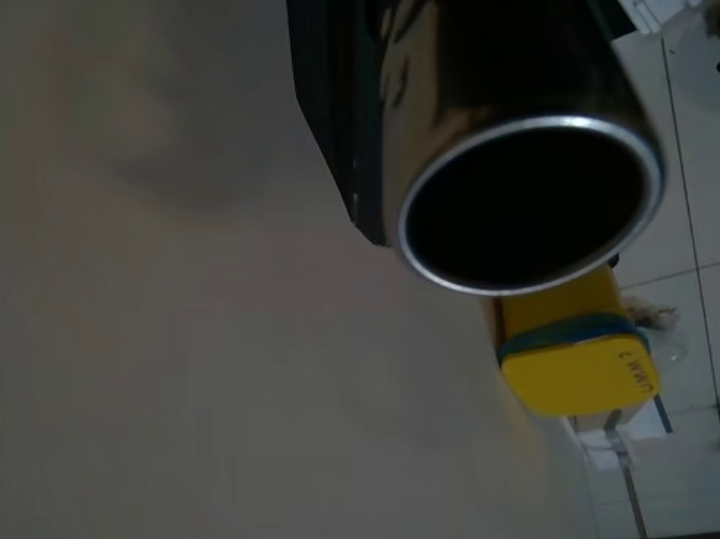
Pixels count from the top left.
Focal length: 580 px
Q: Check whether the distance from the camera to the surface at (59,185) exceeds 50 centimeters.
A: No
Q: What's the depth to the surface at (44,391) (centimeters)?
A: That's 21.6 centimeters.
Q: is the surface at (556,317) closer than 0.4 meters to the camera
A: No
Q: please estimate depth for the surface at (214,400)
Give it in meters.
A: That's 0.296 meters.
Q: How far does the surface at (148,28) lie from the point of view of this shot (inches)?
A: Its depth is about 13.6 inches.
